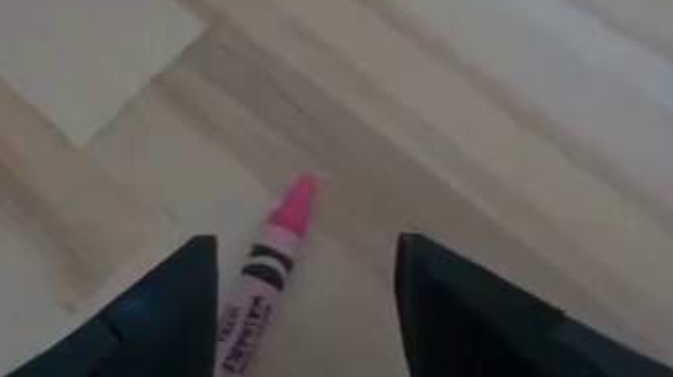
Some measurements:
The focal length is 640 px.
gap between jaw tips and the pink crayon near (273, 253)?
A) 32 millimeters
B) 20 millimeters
B) 20 millimeters
